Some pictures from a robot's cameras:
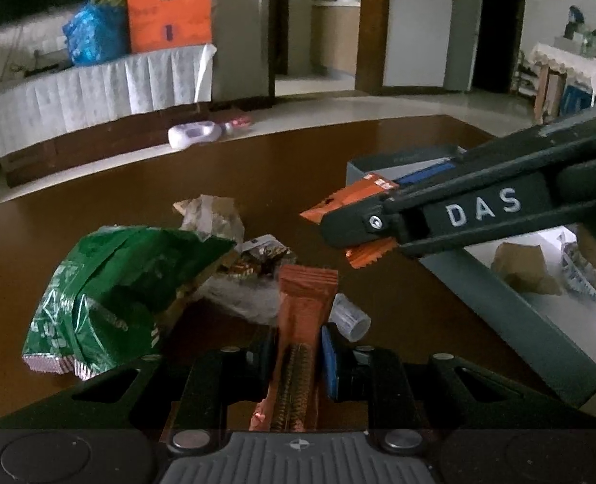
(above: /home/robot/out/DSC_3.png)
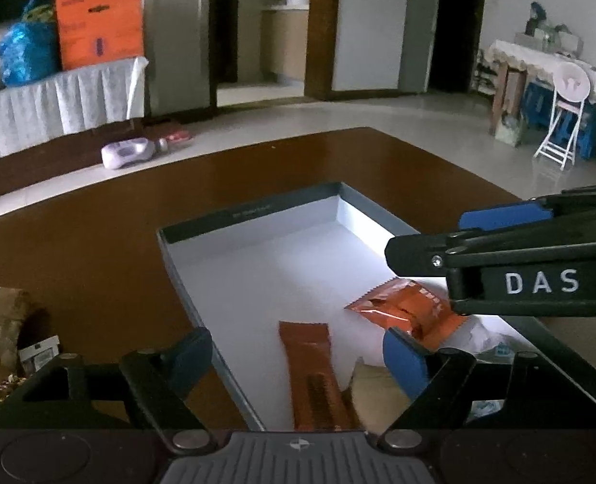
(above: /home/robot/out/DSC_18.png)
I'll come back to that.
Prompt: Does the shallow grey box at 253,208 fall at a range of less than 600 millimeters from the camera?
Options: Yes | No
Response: Yes

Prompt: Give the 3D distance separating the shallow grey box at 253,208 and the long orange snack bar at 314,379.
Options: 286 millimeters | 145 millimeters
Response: 145 millimeters

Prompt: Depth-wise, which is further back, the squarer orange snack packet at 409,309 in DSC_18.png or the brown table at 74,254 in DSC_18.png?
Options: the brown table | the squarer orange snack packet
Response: the brown table

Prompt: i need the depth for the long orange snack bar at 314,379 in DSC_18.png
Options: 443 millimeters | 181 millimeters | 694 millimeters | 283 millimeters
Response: 181 millimeters

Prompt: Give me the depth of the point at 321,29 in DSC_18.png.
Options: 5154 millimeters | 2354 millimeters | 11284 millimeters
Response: 2354 millimeters

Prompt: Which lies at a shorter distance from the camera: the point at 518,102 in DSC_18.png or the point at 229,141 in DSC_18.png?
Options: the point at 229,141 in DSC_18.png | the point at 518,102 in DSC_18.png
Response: the point at 229,141 in DSC_18.png

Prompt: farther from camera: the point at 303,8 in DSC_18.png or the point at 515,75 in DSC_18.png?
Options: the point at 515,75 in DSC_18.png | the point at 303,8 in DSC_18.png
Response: the point at 303,8 in DSC_18.png

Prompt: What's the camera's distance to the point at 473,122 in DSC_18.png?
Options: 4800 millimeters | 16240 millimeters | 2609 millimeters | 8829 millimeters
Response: 2609 millimeters

